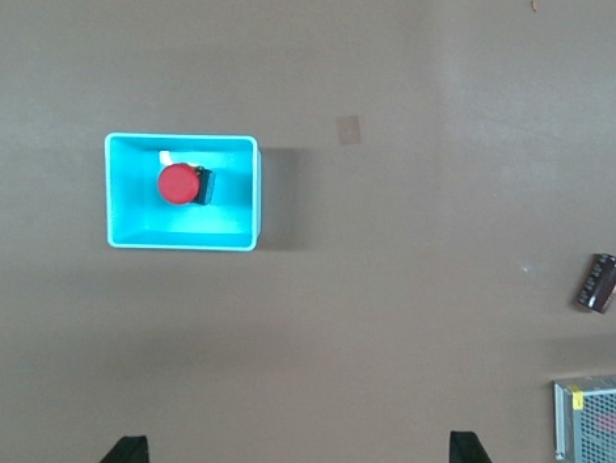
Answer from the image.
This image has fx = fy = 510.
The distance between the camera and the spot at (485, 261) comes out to 54.6cm.
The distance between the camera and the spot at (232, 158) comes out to 55.1cm.
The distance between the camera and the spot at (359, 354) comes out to 56.3cm.
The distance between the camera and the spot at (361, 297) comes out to 55.8cm.
